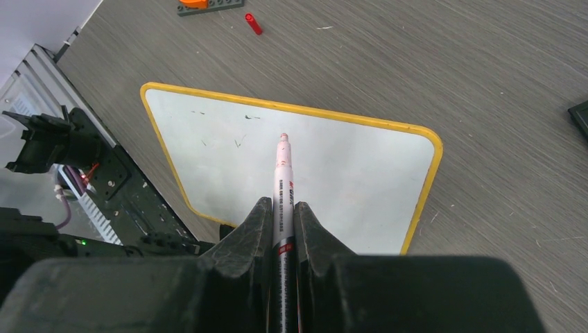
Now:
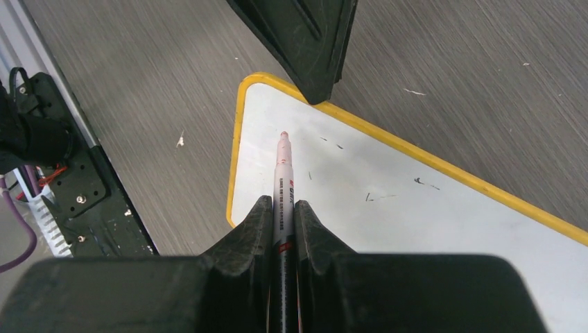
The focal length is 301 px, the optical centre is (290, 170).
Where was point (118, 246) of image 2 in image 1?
[142, 212]
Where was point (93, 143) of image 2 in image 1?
[114, 144]
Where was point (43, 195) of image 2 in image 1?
[87, 190]
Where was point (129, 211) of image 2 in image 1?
[145, 183]
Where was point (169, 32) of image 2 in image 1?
[151, 52]
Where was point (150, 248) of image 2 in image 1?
[164, 206]
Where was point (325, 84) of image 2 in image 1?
moved
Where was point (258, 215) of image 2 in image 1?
on the gripper
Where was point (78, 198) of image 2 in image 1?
[109, 183]
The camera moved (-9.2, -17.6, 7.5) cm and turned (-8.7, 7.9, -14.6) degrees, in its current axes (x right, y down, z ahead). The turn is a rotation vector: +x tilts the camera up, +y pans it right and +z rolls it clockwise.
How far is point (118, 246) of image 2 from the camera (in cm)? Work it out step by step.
Match in image 1: (142, 212)
Lens distortion: small
With the camera's turn undone = (142, 212) rotated by (8.7, -7.9, 14.6) degrees = (86, 121)
Disparity in y = 121 - 246 = -125 px
Pixels from centre = 121 - 170 = -49 px
Depth = (focal length · move down - pixels from centre · move ahead) / disparity = (301 · (-17.6) - (-49) · 7.5) / (-125) = (-5297.6 - (-367.5)) / (-125) = -4930.1 / (-125) = 39.4 cm
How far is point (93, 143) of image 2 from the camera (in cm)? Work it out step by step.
Match in image 1: (114, 144)
Lens distortion: small
With the camera's turn undone = (114, 144) rotated by (8.7, -7.9, 14.6) degrees = (66, 36)
Disparity in y = 36 - 143 = -107 px
Pixels from centre = 36 - 170 = -134 px
Depth = (focal length · move down - pixels from centre · move ahead) / disparity = (301 · (-17.6) - (-134) · 7.5) / (-107) = (-5297.6 - (-1005)) / (-107) = -4292.6 / (-107) = 40.1 cm
